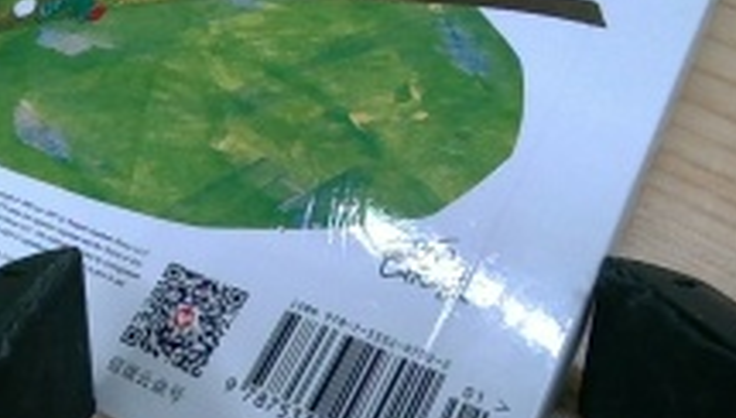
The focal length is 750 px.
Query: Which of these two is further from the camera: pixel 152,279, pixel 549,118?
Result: pixel 549,118
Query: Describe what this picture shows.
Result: A glossy white book cover with a painted green shape, a QR code and a barcode lies on a light wooden surface, with two black gripper fingers at the lower edges.
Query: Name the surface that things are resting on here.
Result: A light wooden surface
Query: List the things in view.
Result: A white book and two black gripper fingers
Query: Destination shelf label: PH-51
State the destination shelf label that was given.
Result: The destination shelf label is PH-51.
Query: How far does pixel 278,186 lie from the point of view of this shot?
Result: roughly 10.2 cm
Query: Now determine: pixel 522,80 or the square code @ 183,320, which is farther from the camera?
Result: pixel 522,80
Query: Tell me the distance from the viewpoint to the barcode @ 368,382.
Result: roughly 8.8 cm
